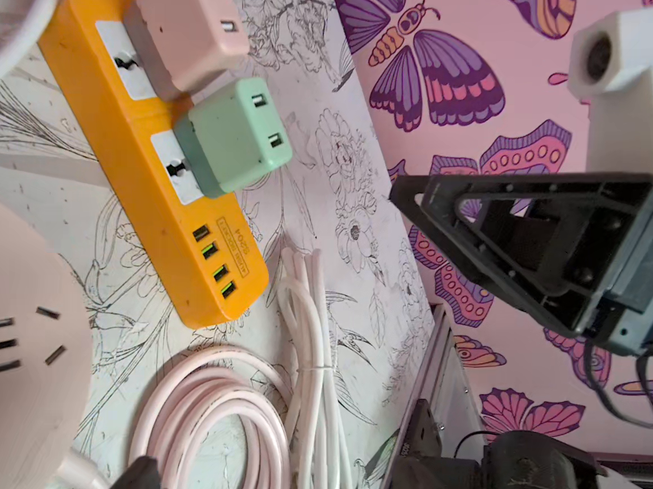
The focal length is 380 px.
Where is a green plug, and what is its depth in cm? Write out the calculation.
Pixel: (232, 133)
Endpoints: (186, 160), (278, 114)
Size in the image = √((278 - 186)² + (160 - 114)²) = 103 px
Real size ≈ 5.0 cm
Depth = focal length · real size / size in the image = 380 · 5.0 / 103 = 18.4 cm
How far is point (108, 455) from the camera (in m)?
0.165
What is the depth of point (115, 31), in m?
0.175
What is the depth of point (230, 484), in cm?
21.3
